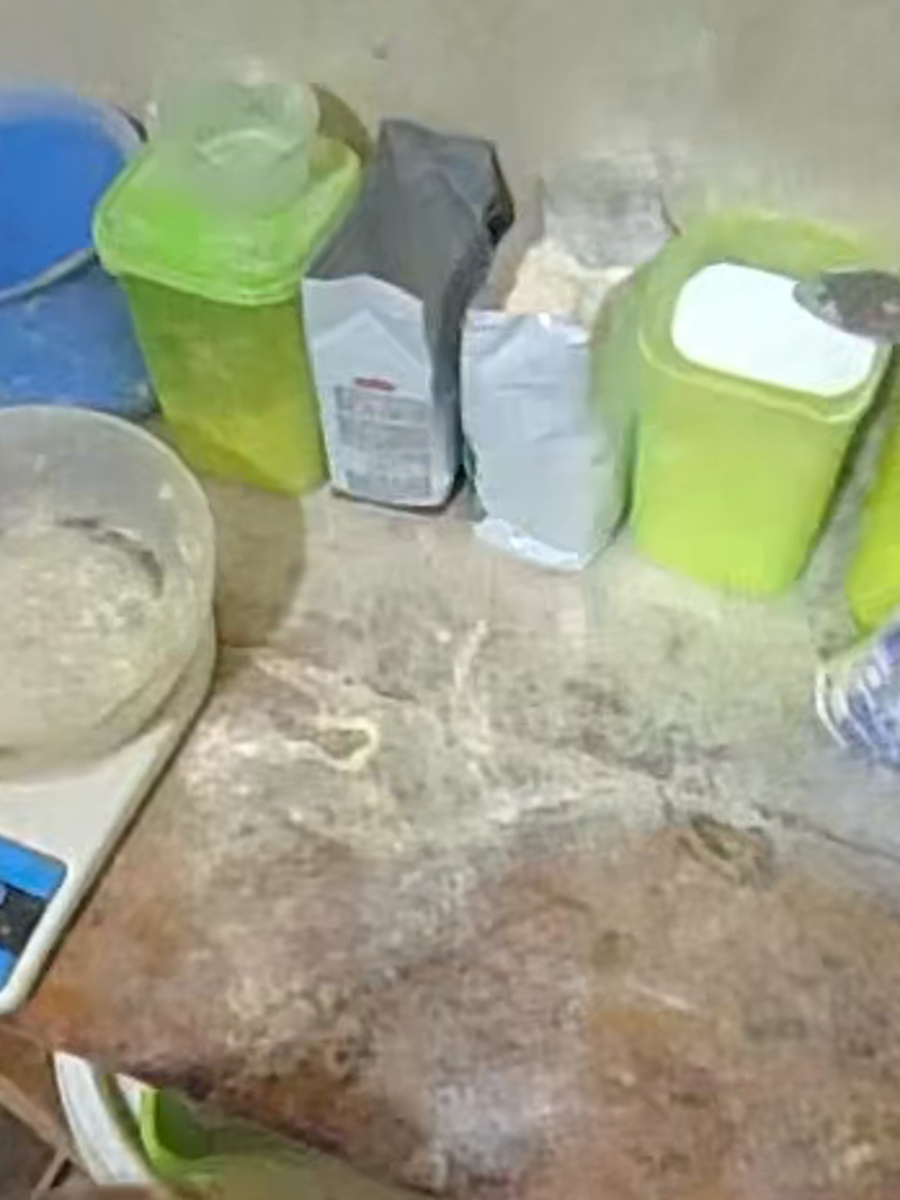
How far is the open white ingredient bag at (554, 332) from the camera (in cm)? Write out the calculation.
Edges: (589, 161), (516, 557)
Real size ~ 18.2 cm
Apparent size = sqrt((589 - 516)**2 + (557 - 161)**2) = 403 px
Focal length ~ 1450 px
Depth = focal length * real size / apparent size = 1450 * 18.2 / 403 = 65.5 cm
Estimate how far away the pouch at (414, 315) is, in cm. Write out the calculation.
Edges: (436, 127), (359, 502)
Real size ~ 17.6 cm
Apparent size = sqrt((436 - 359)**2 + (502 - 127)**2) = 383 px
Depth = focal length * real size / apparent size = 1450 * 17.6 / 383 = 66.6 cm
